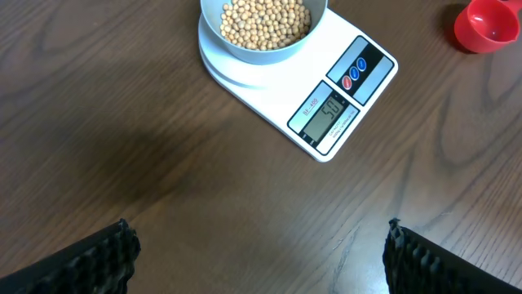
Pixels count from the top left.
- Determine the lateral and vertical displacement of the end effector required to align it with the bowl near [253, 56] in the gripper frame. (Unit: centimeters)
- Left by 0.9 cm / up by 3.9 cm.
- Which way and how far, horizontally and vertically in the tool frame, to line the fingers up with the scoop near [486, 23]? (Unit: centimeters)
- Right by 27.6 cm / up by 6.7 cm.
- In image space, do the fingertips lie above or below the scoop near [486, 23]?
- Below.
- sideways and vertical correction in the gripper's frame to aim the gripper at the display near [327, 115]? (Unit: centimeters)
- Right by 7.2 cm / down by 2.5 cm.
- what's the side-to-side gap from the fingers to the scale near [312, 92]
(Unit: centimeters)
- Right by 5.6 cm.
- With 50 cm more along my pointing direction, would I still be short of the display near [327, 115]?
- No.
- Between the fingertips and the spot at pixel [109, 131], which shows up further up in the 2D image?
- The spot at pixel [109, 131].
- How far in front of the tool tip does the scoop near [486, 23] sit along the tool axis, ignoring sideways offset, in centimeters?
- Approximately 28.8 cm.
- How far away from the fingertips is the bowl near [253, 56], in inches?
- Approximately 7.8 in.
